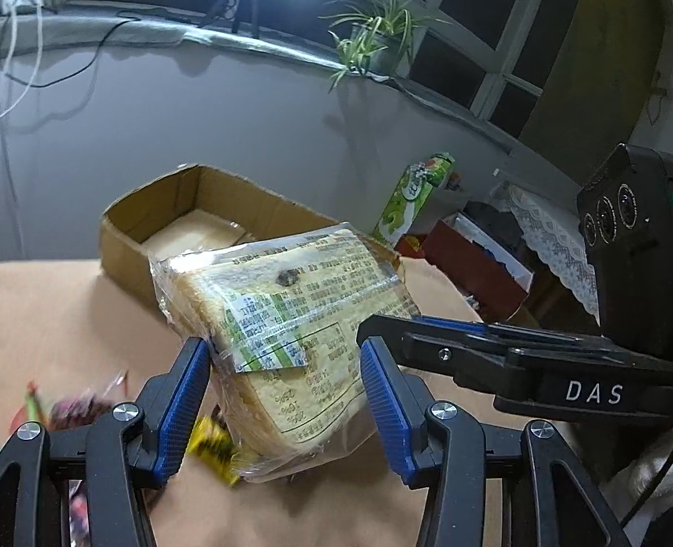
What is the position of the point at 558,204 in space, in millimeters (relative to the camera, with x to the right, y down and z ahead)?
(1005, -283, 1303)

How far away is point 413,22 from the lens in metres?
0.61

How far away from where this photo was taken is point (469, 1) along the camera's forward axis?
134.2cm

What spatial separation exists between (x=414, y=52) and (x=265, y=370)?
1.83 meters

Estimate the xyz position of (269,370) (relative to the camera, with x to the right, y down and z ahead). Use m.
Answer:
(-0.022, 0.033, 0.113)

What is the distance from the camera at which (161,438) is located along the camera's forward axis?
6.5 cm

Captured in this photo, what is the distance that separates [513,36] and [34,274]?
2417 mm

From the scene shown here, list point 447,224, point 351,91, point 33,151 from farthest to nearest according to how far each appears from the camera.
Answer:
point 447,224 → point 351,91 → point 33,151

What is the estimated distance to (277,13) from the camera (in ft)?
3.59

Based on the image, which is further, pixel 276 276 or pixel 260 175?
pixel 260 175

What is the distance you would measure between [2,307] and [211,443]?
206 millimetres

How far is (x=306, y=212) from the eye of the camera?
36.9 centimetres

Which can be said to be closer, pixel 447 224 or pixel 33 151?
pixel 33 151

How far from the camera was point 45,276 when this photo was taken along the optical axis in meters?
0.23

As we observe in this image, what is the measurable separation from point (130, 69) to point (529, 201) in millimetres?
1286

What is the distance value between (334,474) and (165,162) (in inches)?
24.79

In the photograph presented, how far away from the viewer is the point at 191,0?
0.92m

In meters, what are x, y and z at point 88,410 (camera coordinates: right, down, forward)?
(-0.135, 0.080, 0.147)

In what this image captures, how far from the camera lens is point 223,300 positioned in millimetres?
115

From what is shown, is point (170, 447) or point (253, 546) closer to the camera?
point (170, 447)

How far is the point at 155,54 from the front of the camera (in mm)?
454

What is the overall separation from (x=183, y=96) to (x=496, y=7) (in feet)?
6.37

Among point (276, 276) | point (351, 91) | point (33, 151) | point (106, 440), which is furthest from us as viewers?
point (351, 91)
